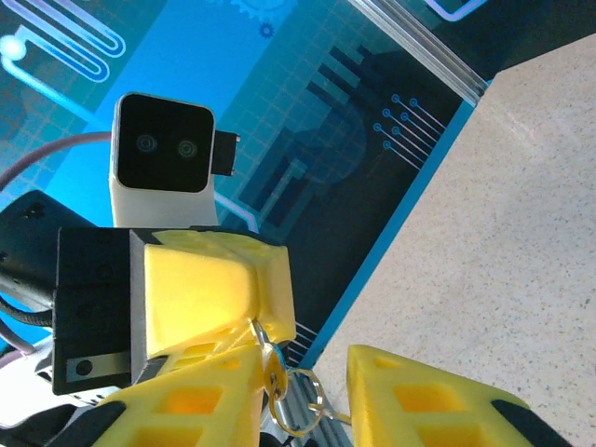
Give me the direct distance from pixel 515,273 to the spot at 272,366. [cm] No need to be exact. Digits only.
43
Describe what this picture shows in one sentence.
A robot's yellow gripper fingers are near a thin metal ring, with a blue and black patterned surface, a speckled pale surface and other robotic equipment in view.
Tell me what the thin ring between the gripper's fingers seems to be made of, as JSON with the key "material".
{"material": "metal"}
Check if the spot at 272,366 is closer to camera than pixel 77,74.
Yes.
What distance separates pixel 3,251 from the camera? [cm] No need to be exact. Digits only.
20
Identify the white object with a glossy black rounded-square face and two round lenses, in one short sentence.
It looks like a camera device with two lenses.
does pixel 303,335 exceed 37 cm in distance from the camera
Yes.
